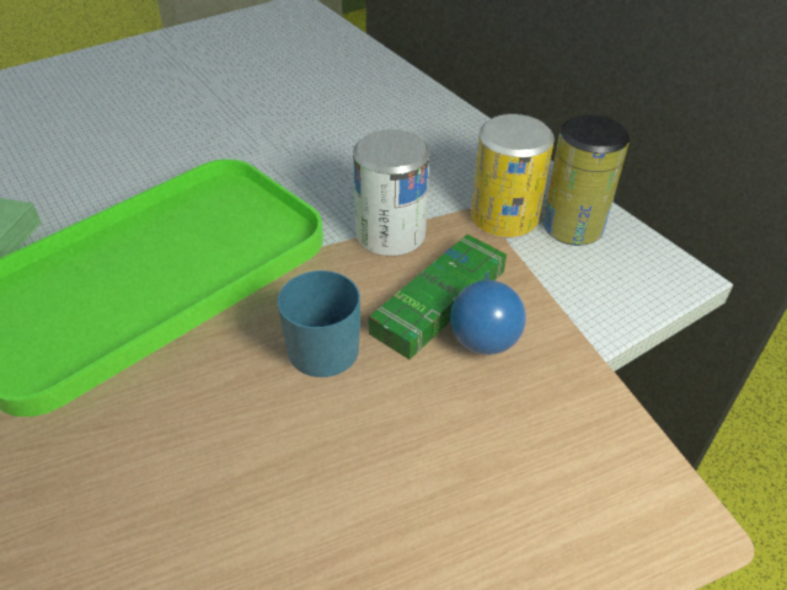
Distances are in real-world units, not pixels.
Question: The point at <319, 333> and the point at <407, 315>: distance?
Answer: 4 in

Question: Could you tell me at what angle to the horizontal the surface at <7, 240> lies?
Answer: 89 degrees

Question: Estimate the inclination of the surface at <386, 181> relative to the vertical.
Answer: 0 degrees

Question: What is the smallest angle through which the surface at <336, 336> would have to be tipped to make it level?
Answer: 88 degrees

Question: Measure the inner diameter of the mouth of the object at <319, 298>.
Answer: 3 in

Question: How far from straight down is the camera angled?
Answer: 45 degrees

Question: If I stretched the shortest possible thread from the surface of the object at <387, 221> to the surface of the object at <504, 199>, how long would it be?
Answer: 2 in

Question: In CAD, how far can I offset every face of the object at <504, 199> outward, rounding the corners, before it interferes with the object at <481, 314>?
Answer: 5 in

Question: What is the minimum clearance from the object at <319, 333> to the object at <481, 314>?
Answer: 3 in

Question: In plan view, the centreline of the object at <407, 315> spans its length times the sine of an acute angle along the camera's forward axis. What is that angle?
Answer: 50 degrees

